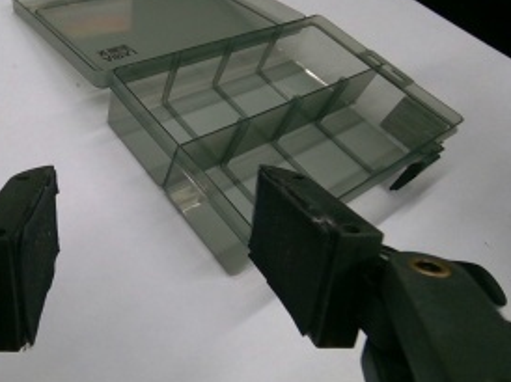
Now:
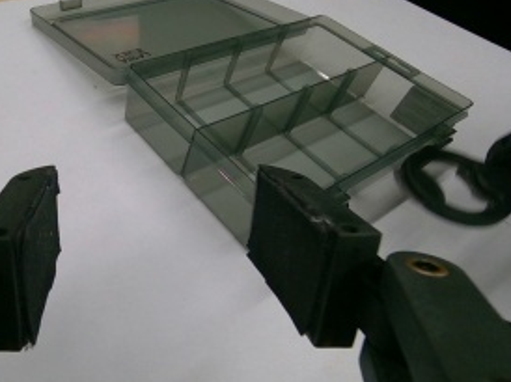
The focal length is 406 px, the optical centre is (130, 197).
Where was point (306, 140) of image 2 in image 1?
[293, 150]
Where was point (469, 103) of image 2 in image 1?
[459, 119]
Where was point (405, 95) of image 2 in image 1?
[396, 105]
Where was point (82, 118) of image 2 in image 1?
[63, 120]
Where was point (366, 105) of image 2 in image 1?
[356, 111]
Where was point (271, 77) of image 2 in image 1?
[261, 78]
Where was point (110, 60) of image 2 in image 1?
[94, 59]
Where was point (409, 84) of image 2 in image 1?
[401, 94]
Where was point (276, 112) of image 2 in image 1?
[265, 119]
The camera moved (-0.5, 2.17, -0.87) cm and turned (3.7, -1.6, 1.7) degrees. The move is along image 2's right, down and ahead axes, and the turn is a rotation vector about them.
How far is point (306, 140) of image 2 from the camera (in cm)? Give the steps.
In image 1: (293, 150)
Lens distortion: small
Without the rotation = (293, 150) rotated by (-3.7, 1.6, -1.7) degrees = (304, 171)
Disparity in y = 171 - 140 = 31 px
Pixels from centre = 171 - 197 = -26 px
Depth = (focal length · move down - pixels from centre · move ahead) / disparity = (406 · 2.17 - (-26) · (-0.87)) / 31 = (881.02 - 22.62) / 31 = 858.4 / 31 = 27.7 cm
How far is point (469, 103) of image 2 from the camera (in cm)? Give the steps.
In image 1: (459, 119)
Lens distortion: small
Without the rotation = (459, 119) rotated by (-3.7, 1.6, -1.7) degrees = (472, 134)
Disparity in y = 134 - 103 = 31 px
Pixels from centre = 134 - 197 = -63 px
Depth = (focal length · move down - pixels from centre · move ahead) / disparity = (406 · 2.17 - (-63) · (-0.87)) / 31 = (881.02 - 54.81) / 31 = 826.21 / 31 = 26.7 cm
